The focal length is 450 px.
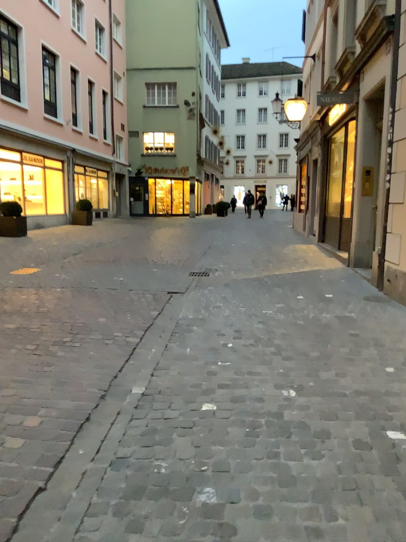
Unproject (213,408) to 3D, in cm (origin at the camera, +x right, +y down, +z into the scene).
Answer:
(7, 86, 266)

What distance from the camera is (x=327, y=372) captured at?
3.16 meters

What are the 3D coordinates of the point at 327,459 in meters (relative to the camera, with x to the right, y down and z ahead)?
(0.60, 0.93, 2.14)

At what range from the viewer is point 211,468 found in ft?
6.82

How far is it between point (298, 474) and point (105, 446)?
96 cm

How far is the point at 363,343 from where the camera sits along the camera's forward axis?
3.75 m

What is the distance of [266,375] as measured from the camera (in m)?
3.15

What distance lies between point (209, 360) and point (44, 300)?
7.52ft

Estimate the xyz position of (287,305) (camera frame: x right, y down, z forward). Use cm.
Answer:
(96, 45, 499)

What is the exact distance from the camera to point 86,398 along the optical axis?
2777mm

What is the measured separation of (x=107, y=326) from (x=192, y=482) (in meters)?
2.41

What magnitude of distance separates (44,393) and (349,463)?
5.98ft

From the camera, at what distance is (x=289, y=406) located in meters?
2.68

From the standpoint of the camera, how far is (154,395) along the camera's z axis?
2838 mm

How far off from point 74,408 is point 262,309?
264 cm

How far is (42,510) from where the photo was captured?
1820mm

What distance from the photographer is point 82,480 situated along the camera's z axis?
2.01 m
